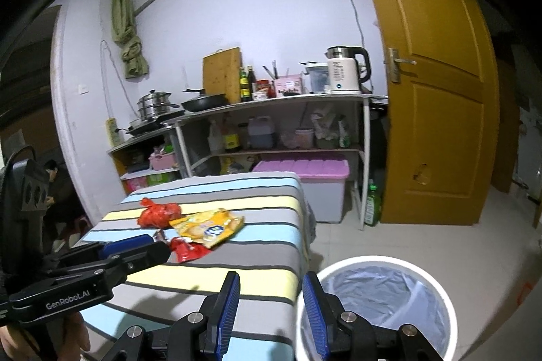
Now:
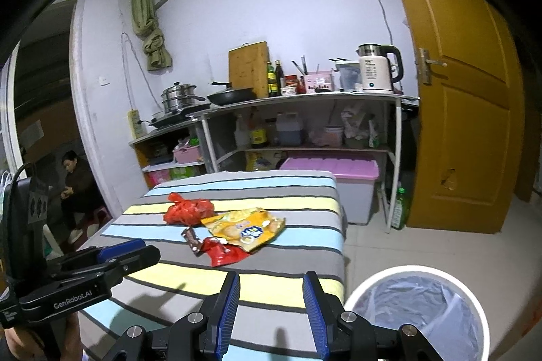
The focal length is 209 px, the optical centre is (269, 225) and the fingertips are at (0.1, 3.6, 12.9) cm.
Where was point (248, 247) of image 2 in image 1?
[210, 244]
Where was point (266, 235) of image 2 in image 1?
[226, 232]
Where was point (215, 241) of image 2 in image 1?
[181, 240]
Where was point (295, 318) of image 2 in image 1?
[260, 305]
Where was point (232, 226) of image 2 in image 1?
[196, 226]
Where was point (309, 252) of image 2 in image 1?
[265, 246]
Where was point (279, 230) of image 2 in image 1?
[238, 228]
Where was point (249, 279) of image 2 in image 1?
[210, 272]
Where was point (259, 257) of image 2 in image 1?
[219, 252]
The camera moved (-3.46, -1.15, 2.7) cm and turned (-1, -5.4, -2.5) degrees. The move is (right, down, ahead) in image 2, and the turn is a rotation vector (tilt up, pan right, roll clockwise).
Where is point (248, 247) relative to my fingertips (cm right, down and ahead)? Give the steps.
In image 1: (210, 244)
Lens distortion: too large to triangulate
Depth ≈ 30.5 cm
Right of the camera = (x - centre x) × depth / focal length = (248 - 269) × 30.5 / 209 = -3.1 cm
Down from the camera = (y - centre y) × depth / focal length = (247 - 225) × 30.5 / 209 = 3.2 cm
From the fingertips = (right, down, depth) - fingertips = (-3.1, 3.2, 30.5) - (0.1, 3.6, 12.9) = (-3.2, -0.4, 17.6) cm
Between the fingers? no
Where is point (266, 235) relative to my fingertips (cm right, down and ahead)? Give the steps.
In image 1: (226, 232)
Lens distortion: small
Corrected for the turn = (226, 232) rotated by (1, 5.4, 2.5) degrees = (246, 227)
Parallax in x = 246 - 266 = -20 px
Pixels from centre = 246 - 269 = -23 px
Depth = (focal length × move right - pixels from centre × move ahead) / parallax = (209 × (-3.46) - (-23) × 2.7) / (-20) = (-723.14 - (-62.1)) / (-20) = -661.04 / (-20) = 33.1 cm
Right of the camera = (x - centre x) × depth / focal length = (266 - 269) × 33.1 / 209 = -0.5 cm
Down from the camera = (y - centre y) × depth / focal length = (235 - 225) × 33.1 / 209 = 1.6 cm
From the fingertips = (right, down, depth) - fingertips = (-0.5, 1.6, 33.1) - (0.1, 3.6, 12.9) = (-0.6, -2.0, 20.2) cm
Between the fingers? no
